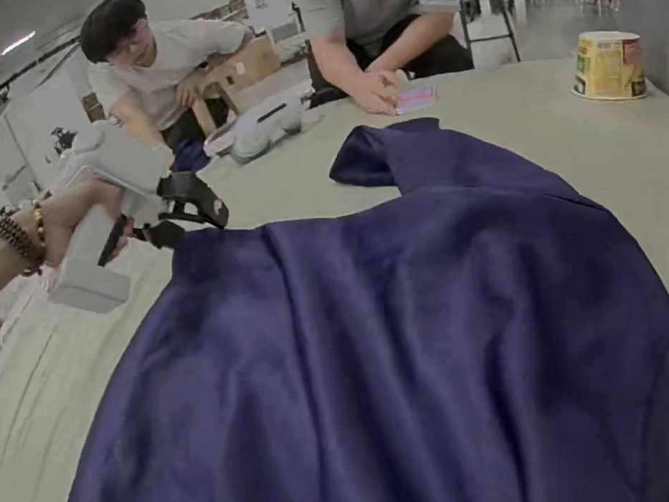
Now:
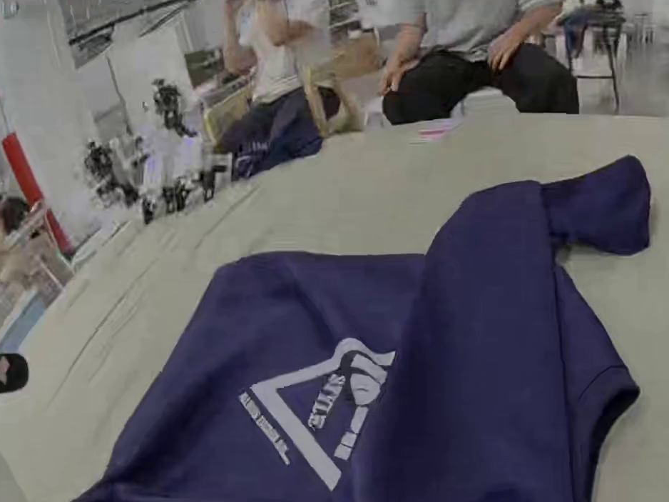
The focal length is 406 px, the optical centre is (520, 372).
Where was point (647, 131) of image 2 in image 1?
[540, 74]
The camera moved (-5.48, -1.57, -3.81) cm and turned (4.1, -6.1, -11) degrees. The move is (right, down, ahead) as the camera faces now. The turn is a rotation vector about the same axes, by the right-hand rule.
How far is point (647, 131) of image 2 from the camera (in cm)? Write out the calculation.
In image 1: (540, 74)
Lens distortion: too large to triangulate
Depth by eye ≈ 75.7 cm
